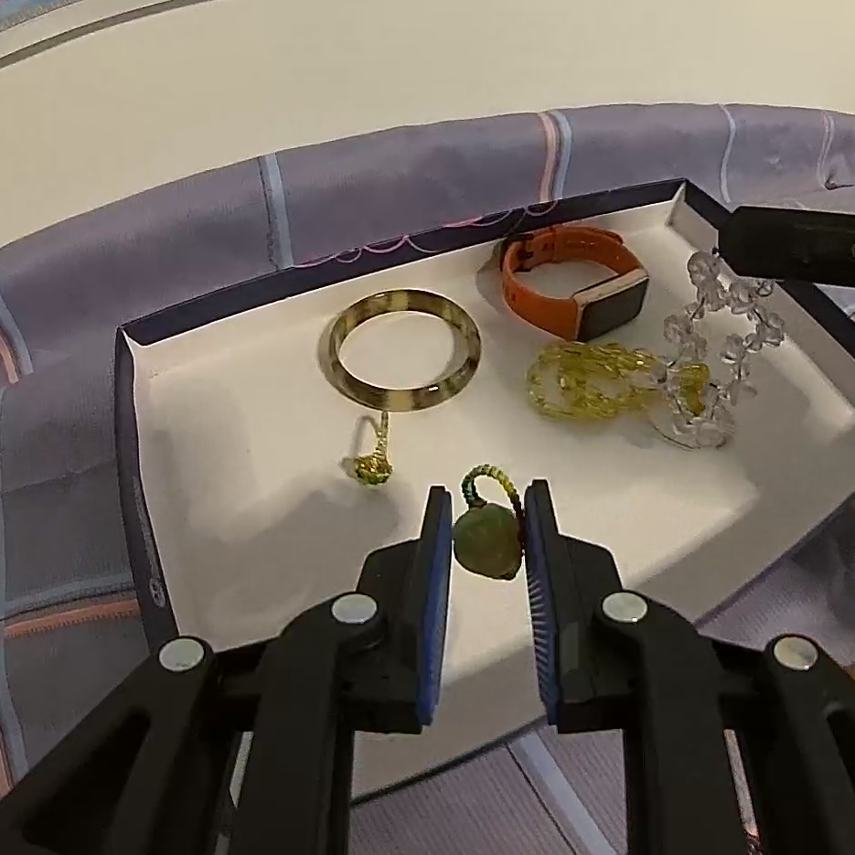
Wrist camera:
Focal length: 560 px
[request] Suppose the right side of the image were blacked out. Would the orange watch be hidden?
[reply] Yes.
[request] Sliding the orange watch straight sideways out of the frame, which way is the shorter trip, right or left?
[reply] Right.
[request] Would a camera move just long enough to touch the orange watch be too short to touch the green bead pendant?
[reply] No.
